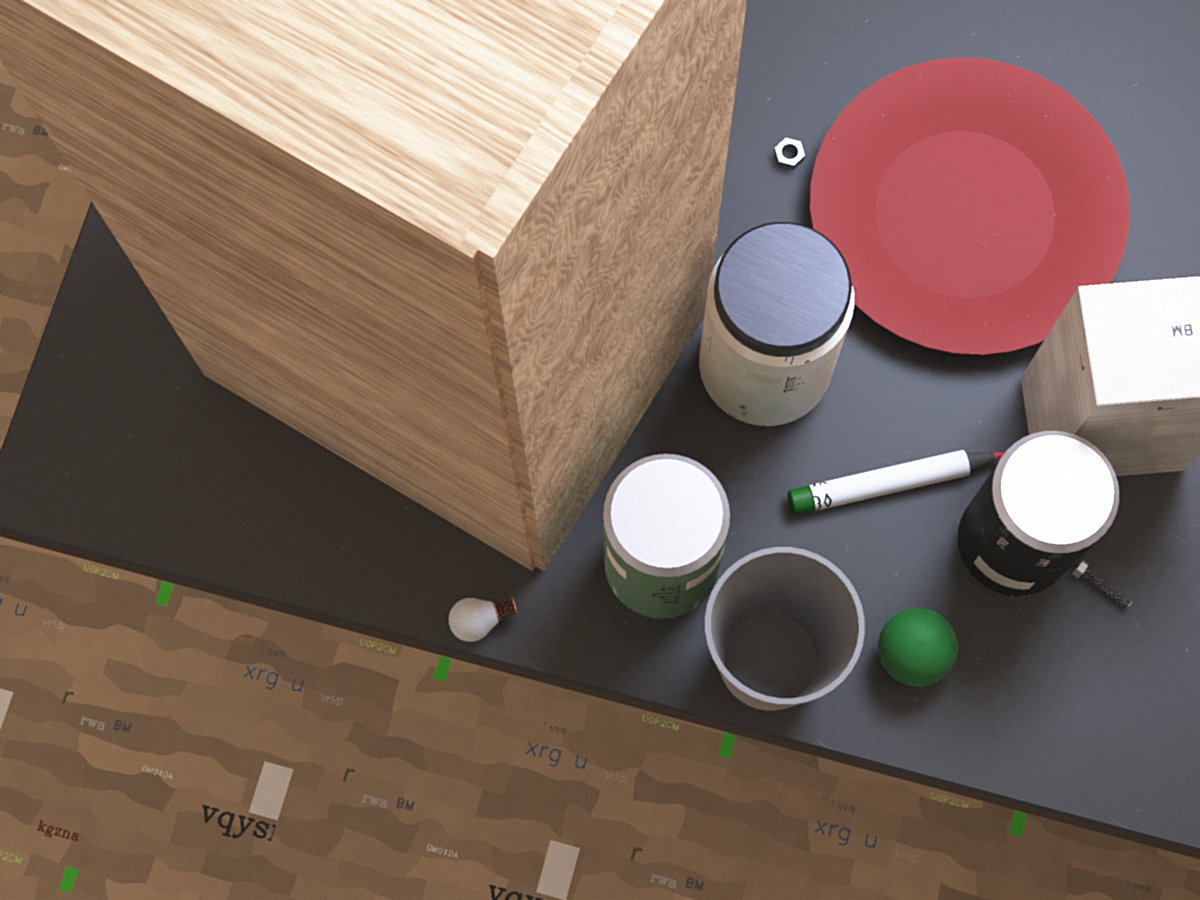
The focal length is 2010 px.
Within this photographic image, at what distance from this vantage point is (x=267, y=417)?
3.905ft

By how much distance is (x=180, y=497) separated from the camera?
3.863 ft

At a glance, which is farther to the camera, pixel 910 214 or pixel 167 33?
pixel 910 214

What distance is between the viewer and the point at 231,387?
1.183 metres

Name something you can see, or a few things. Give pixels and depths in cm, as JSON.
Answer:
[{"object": "cup", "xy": [783, 627], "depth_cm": 115.0}, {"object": "marker", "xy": [887, 480], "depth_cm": 116.1}]

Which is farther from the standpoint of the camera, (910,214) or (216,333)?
(910,214)

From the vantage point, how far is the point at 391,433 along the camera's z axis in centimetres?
103.4

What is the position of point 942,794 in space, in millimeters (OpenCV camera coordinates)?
(303, 305, 1784)

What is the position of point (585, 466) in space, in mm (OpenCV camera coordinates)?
(-8, 9, 1095)

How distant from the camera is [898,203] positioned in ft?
4.000

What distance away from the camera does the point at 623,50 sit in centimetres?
70.1

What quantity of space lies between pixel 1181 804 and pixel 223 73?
0.704 m

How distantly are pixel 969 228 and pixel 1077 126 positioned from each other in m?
0.090

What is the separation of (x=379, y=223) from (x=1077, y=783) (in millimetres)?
606

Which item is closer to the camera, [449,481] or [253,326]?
[253,326]

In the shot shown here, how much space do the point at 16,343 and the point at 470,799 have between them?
61.2 centimetres

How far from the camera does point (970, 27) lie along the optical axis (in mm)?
1255

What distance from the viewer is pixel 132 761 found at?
1797 mm
